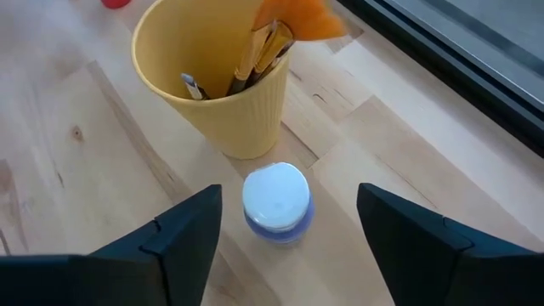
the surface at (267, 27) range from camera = 8.0 centimetres
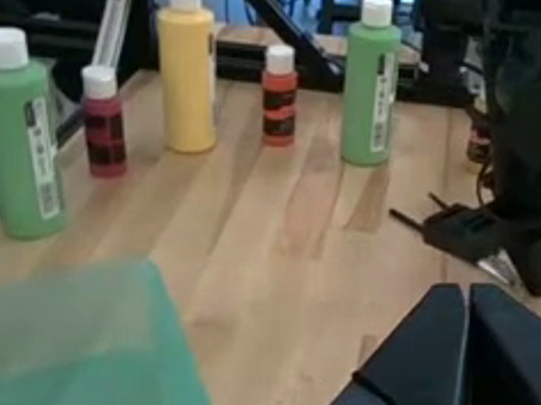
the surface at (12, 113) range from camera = 58.6 centimetres
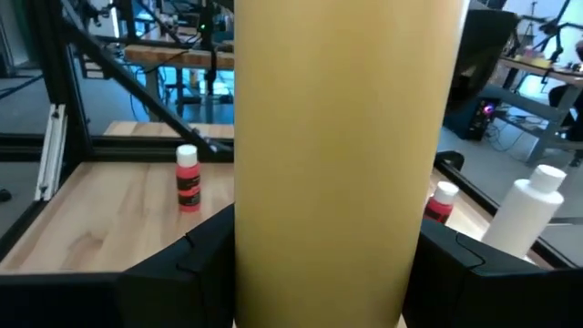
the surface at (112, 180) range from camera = 48.8 centimetres
